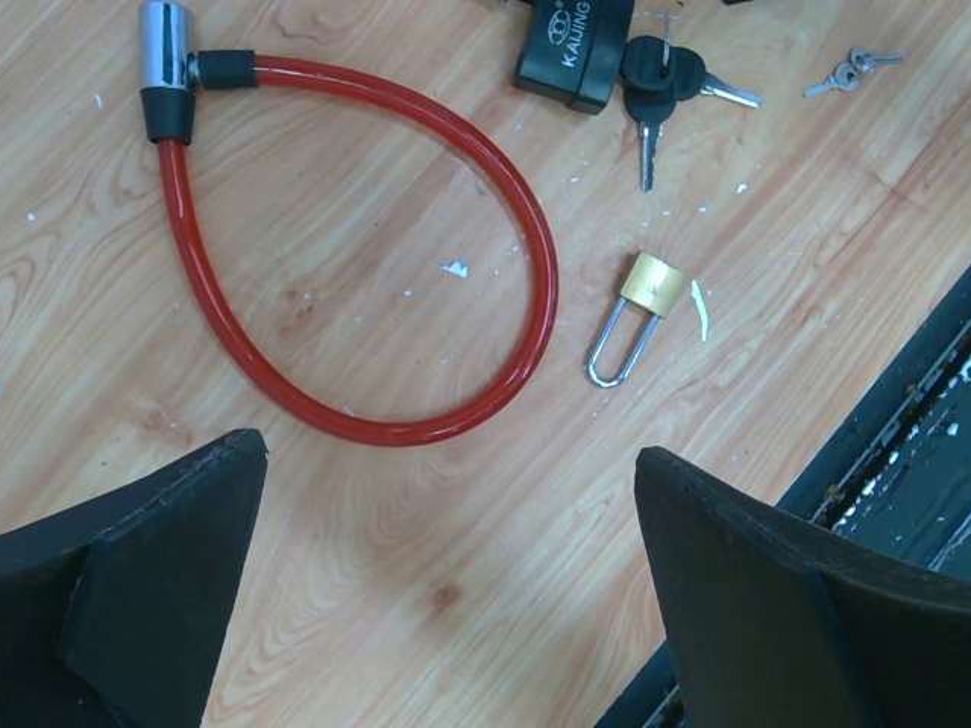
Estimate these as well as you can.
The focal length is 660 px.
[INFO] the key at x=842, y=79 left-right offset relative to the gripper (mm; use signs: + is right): 217
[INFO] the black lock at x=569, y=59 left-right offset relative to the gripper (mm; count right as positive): 55
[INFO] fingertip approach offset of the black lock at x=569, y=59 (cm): 24.0
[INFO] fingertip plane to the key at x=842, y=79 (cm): 28.3
